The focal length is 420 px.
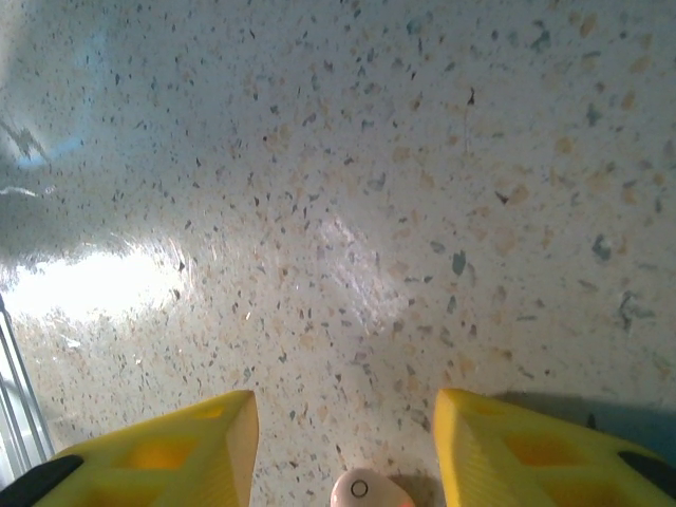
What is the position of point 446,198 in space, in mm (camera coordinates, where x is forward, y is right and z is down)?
(90, 23, -13)

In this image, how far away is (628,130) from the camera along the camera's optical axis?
70 millimetres

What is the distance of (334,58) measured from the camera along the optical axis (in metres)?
0.10

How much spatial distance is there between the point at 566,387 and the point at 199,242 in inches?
4.53

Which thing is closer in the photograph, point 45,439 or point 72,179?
point 72,179

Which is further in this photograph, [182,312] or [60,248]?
[60,248]

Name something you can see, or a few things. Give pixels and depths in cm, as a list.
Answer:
- loose earbud (359, 491): 9.6 cm

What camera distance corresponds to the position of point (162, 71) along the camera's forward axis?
0.15m

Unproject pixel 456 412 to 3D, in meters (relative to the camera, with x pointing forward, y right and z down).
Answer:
(0.077, 0.022, 0.029)

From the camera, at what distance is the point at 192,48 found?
13.6cm

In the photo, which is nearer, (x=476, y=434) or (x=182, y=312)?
(x=476, y=434)

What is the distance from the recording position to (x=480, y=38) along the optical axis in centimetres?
8.3

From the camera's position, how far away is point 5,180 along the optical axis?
248 mm

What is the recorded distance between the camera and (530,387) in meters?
0.08

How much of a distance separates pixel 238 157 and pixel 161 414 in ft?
0.36

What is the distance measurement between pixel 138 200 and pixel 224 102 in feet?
0.20

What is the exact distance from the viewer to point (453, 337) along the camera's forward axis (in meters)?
0.09
